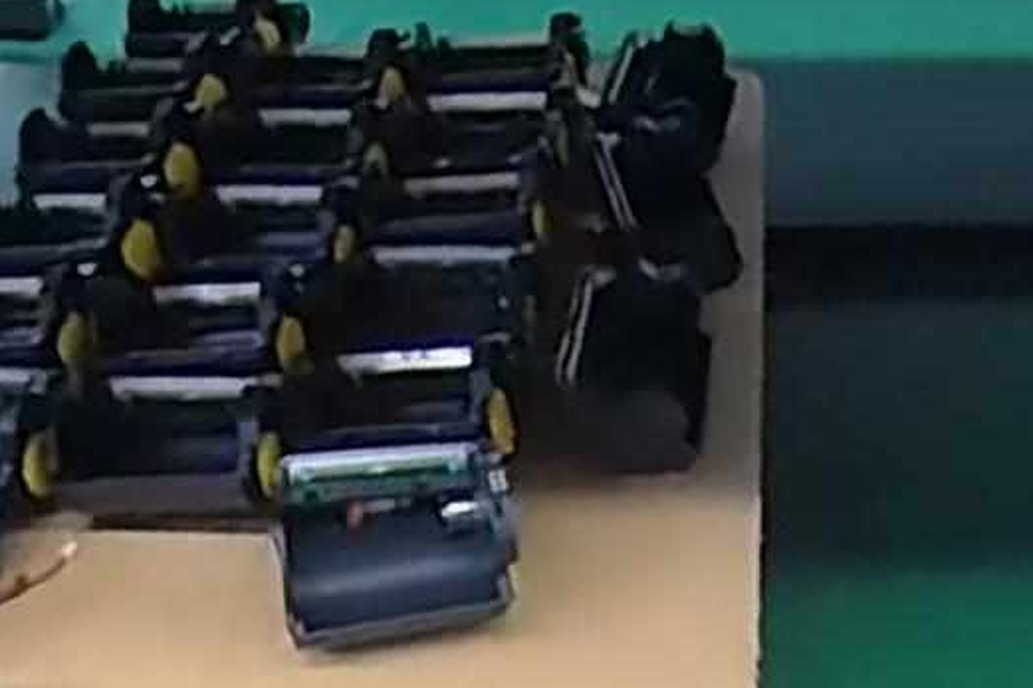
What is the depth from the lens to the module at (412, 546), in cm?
46.5
